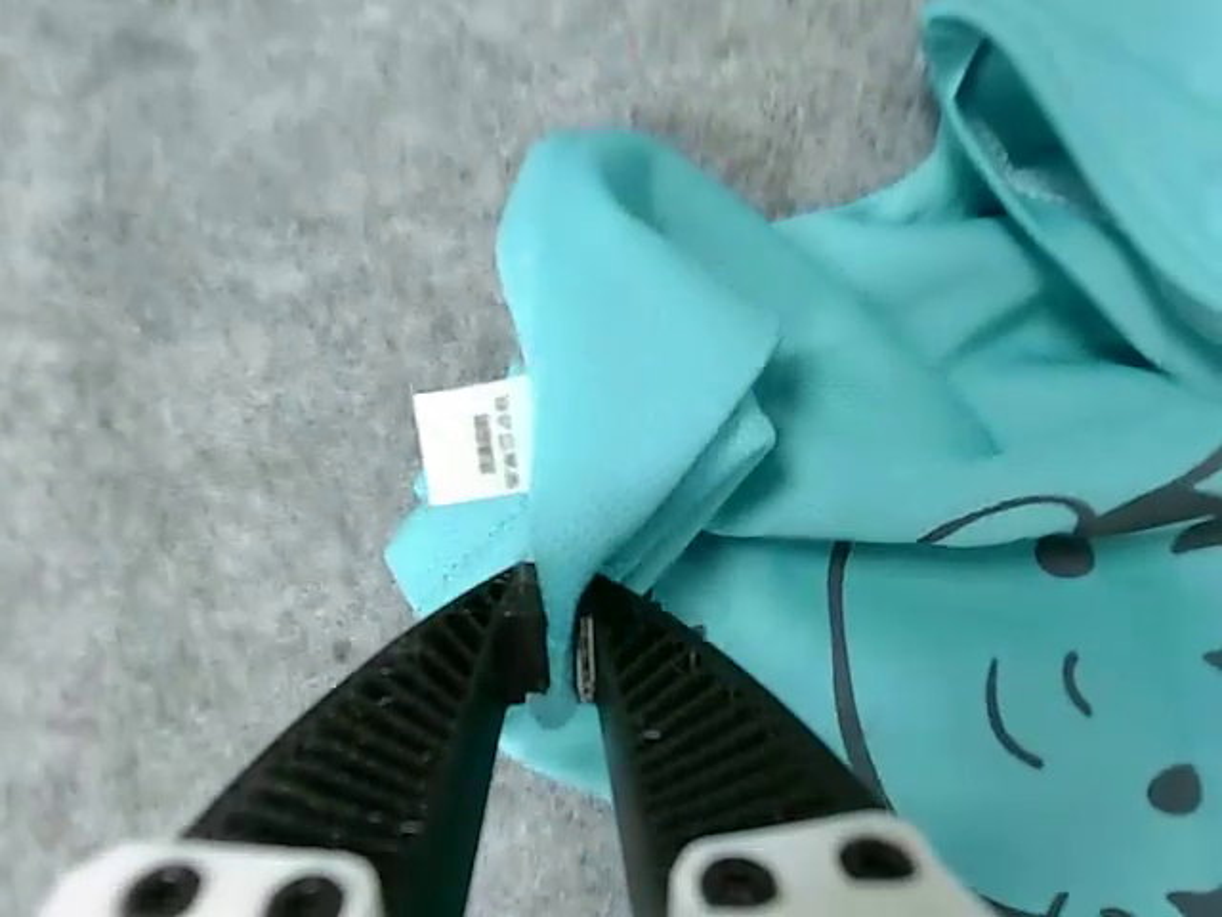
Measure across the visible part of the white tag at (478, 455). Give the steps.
Physical size ≈ 1.9 cm
Edges: (467, 386), (486, 497)
Size in the image = √((486 − 467)² + (497 − 386)²) = 113 px
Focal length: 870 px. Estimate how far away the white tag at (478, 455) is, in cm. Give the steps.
Depth = focal length × physical size / size in the image = 870 × 1.9 / 113 = 14.6 cm
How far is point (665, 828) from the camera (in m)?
0.083
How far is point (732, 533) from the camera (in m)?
0.134
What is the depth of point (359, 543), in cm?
15.0
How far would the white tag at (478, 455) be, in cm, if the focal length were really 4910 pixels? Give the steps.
Depth = focal length × physical size / size in the image = 4910 × 1.9 / 113 = 82.6 cm
